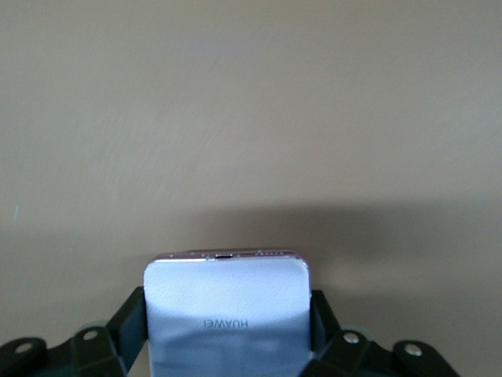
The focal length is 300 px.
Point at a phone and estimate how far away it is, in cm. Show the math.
Location: (229, 310)
Edges: (147, 313), (309, 313)
Size in pixels = 309 − 147 = 162 px
Physical size ≈ 7.3 cm
Distance = focal length × physical size / size in pixels = 300 × 7.3 / 162 = 13.5 cm
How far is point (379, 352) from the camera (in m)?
0.11
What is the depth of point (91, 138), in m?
0.17
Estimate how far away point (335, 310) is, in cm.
16.5
